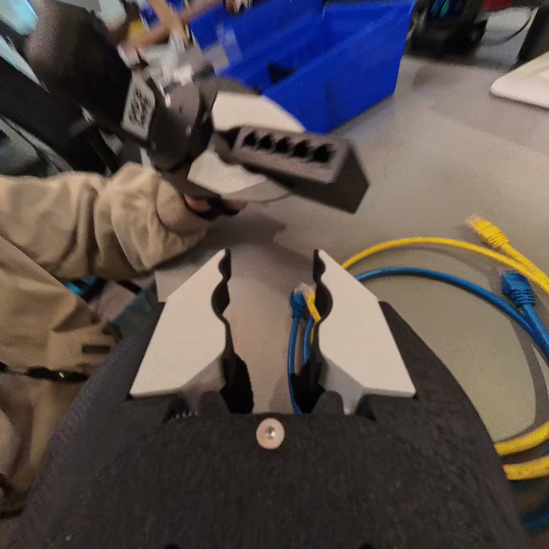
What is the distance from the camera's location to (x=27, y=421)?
249mm

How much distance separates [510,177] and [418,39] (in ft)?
1.284

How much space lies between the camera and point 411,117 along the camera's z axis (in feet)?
1.128

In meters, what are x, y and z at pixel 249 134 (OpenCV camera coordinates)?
(-0.017, -0.095, 0.156)

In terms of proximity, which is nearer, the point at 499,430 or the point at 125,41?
the point at 499,430

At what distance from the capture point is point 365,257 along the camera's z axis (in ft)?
0.800

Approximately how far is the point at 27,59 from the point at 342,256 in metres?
0.269

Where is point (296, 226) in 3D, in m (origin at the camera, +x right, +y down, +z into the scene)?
(0.028, -0.062, 0.300)

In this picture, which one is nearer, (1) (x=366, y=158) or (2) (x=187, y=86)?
(2) (x=187, y=86)

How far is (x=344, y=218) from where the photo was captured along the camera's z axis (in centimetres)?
28.2

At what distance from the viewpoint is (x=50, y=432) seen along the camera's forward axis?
0.851 ft

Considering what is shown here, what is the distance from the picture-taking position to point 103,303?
1.410 m

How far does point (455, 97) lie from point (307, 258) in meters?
0.336

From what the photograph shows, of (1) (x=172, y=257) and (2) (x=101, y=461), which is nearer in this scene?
(2) (x=101, y=461)

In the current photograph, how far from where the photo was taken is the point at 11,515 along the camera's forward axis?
218mm

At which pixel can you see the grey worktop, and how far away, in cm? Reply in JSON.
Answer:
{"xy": [445, 178], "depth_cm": 26.6}

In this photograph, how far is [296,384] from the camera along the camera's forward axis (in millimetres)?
198

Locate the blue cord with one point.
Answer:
(298, 306)
